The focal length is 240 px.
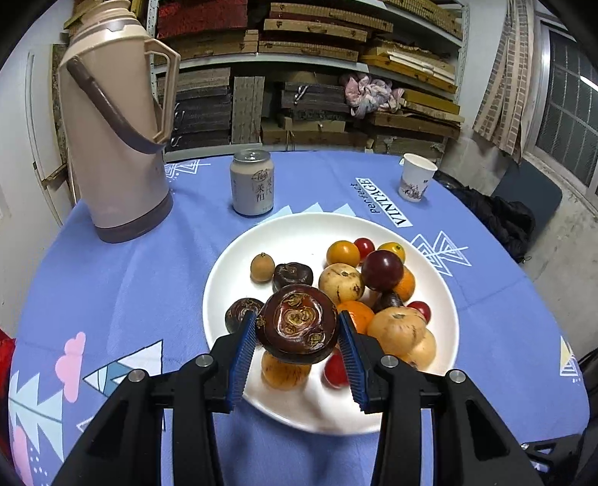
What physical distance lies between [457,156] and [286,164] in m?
1.54

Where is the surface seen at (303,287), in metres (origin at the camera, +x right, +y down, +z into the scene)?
(0.002, 0.023, 0.118)

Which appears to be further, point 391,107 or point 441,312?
point 391,107

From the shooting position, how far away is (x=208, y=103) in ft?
3.32

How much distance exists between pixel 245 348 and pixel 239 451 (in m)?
0.12

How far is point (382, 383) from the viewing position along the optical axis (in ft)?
0.22

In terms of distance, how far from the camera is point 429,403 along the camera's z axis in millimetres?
58

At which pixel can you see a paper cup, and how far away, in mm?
(415, 183), 413 mm

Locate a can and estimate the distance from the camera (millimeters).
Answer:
(252,183), 315 millimeters

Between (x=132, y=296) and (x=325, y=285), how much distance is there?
0.22m

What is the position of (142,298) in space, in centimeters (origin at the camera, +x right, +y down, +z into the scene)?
(-18.2, 6.2, 22.4)

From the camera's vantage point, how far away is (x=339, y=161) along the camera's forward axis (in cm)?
54.9

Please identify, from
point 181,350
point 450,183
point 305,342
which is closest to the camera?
point 305,342

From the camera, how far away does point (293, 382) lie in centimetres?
15.0

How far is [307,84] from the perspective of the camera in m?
1.06

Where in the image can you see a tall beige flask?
(115, 119)

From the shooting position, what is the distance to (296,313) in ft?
0.35

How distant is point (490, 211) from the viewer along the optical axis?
35.16 inches

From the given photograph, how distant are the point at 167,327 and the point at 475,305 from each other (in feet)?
1.26

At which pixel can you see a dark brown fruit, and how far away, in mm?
[298,324], 104 mm

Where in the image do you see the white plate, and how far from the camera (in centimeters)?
(297, 234), 29.7 centimeters

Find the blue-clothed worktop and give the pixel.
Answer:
(117, 287)

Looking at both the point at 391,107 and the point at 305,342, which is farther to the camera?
the point at 391,107
